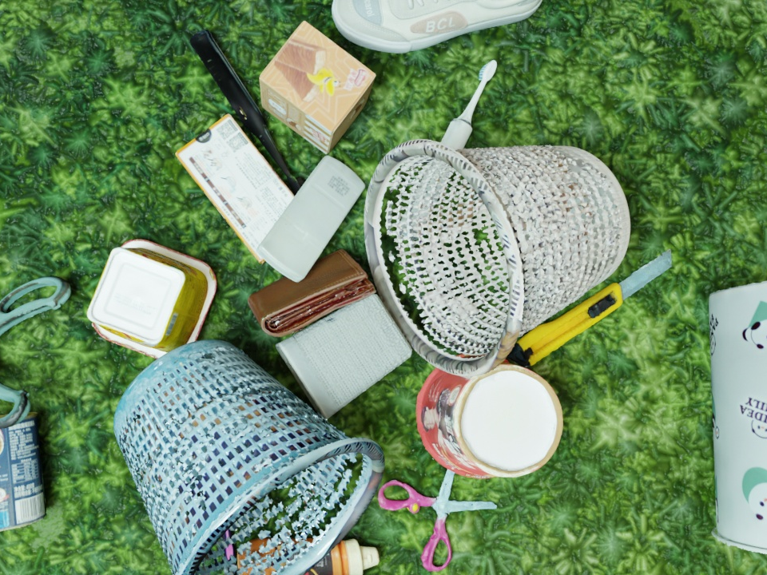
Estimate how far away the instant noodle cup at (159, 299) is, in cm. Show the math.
Edges: (99, 278), (205, 318)
Actual span ≈ 11.5 cm
Apparent span = √((205 − 99)² + (318 − 278)²) = 113 px
Focal length ≈ 730 px
Depth = focal length × actual span ÷ apparent span = 730 × 11.5 ÷ 113 = 74.3 cm
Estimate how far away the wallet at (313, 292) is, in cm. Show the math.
Edges: (256, 319), (361, 266)
Actual span ≈ 12.3 cm
Apparent span = √((361 − 256)² + (319 − 266)²) = 118 px
Depth = focal length × actual span ÷ apparent span = 730 × 12.3 ÷ 118 = 76.1 cm
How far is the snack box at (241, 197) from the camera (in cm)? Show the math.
Edges: (176, 150), (263, 261)
Actual span ≈ 15.5 cm
Apparent span = √((263 − 176)² + (261 − 150)²) = 141 px
Depth = focal length × actual span ÷ apparent span = 730 × 15.5 ÷ 141 = 80.2 cm
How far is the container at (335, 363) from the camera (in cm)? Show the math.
Edges: (298, 383), (393, 320)
Actual span ≈ 11.9 cm
Apparent span = √((393 − 298)² + (383 − 320)²) = 114 px
Depth = focal length × actual span ÷ apparent span = 730 × 11.9 ÷ 114 = 76.2 cm
